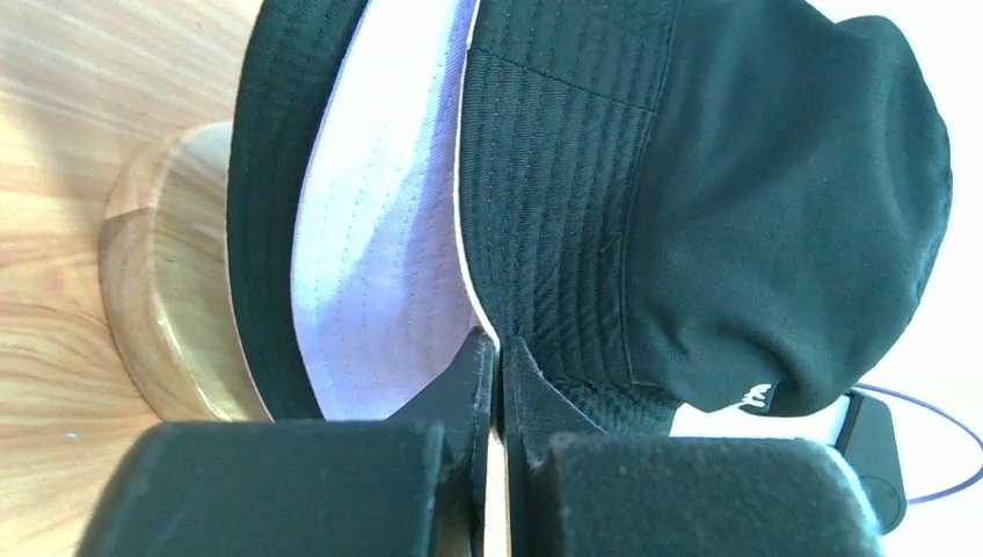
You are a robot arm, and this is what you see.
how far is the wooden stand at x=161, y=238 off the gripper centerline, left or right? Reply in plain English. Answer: The lateral shift required before the jaws line up with the wooden stand at x=161, y=238 is 12.1 cm left.
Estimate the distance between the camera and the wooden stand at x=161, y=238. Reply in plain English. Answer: The camera is separated from the wooden stand at x=161, y=238 by 17.7 cm.
